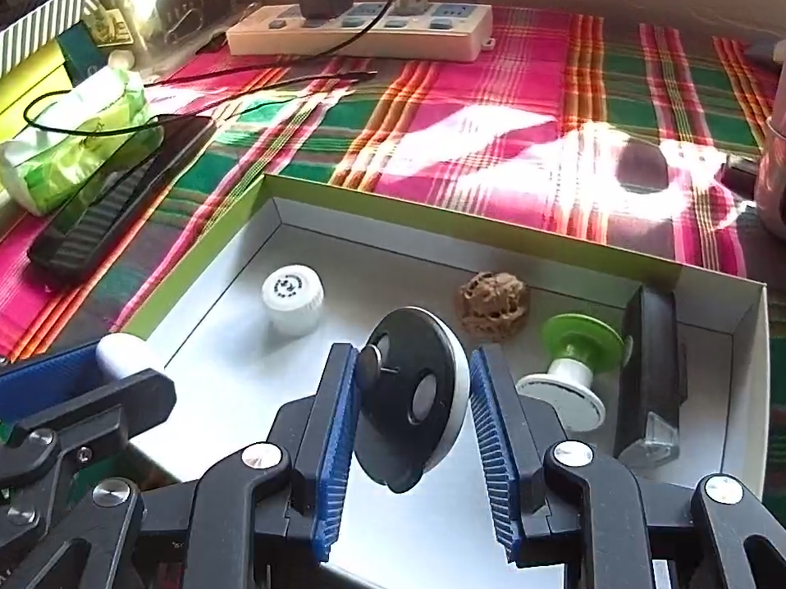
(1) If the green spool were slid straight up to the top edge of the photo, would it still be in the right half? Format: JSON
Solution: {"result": "yes"}
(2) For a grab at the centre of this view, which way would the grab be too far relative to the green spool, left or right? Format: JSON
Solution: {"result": "left"}
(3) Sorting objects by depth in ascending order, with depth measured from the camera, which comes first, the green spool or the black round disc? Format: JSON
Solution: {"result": "the black round disc"}
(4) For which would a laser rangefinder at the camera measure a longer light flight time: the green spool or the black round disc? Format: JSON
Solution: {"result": "the green spool"}
